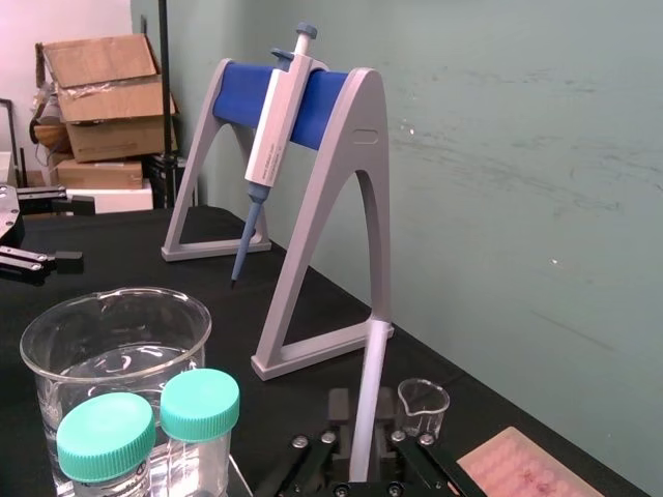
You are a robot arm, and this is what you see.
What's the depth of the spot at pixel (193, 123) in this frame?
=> 169.6 cm
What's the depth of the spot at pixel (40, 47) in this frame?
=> 159.9 cm
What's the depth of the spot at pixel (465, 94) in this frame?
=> 66.9 cm
